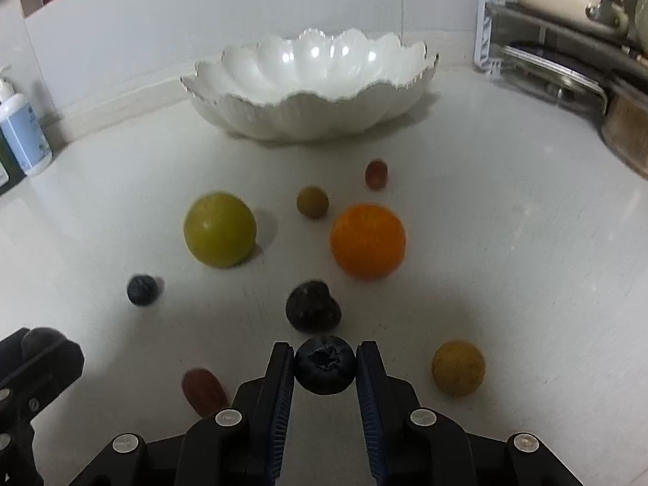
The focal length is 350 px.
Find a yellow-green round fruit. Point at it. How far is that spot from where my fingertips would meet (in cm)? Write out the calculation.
Where the fingertips would meet: pixel (327, 354), depth ≈ 12.9 cm
Yellow-green round fruit: pixel (221, 228), depth ≈ 20.2 cm
Ahead = object depth - fingertip depth = 20.2 - 12.9 = 7.3 cm
Right of the fingertips ≈ -6.3 cm
Down from the fingertips ≈ -5.5 cm
Straight-line distance = √(ahead² + right² + down²) = √(7.3² + (-6.3)² + (-5.5)²) = 11.1 cm
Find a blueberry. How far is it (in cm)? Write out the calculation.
Position in the image: (324, 360)
Opposite edges: (294, 365), (356, 365)
Size in pixels = 356 - 294 = 62 px
Physical size ≈ 2.1 cm
Depth = focal length · physical size / size in pixels = 350 · 2.1 / 62 = 11.9 cm
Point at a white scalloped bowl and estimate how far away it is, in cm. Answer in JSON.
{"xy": [311, 101], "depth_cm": 25.1}
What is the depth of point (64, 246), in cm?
26.3
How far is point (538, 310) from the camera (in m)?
0.182
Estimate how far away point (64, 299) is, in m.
0.219
